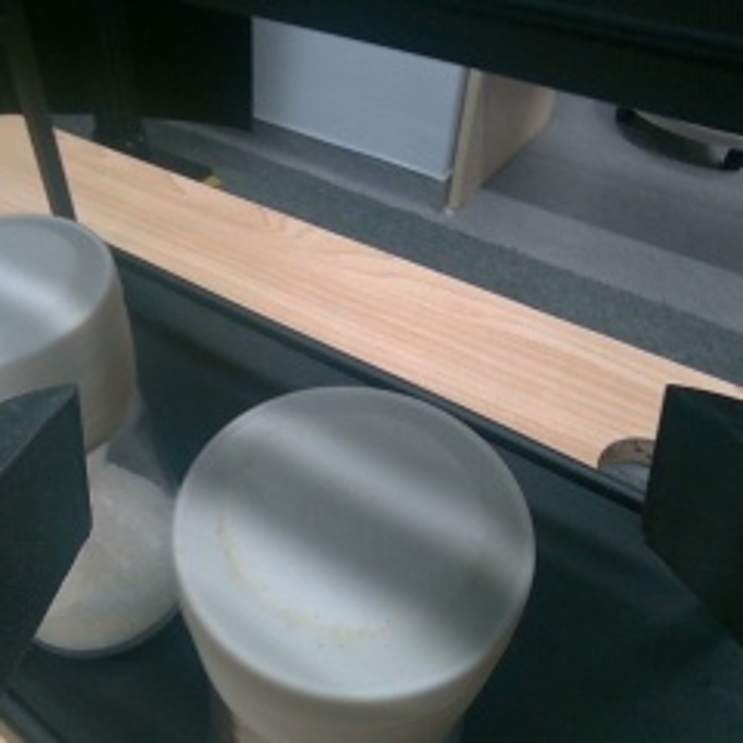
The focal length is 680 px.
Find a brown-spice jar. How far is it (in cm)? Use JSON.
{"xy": [354, 558], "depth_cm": 12.2}
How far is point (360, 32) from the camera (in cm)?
20.5
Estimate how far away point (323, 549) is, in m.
0.124
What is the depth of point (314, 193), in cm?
176.3
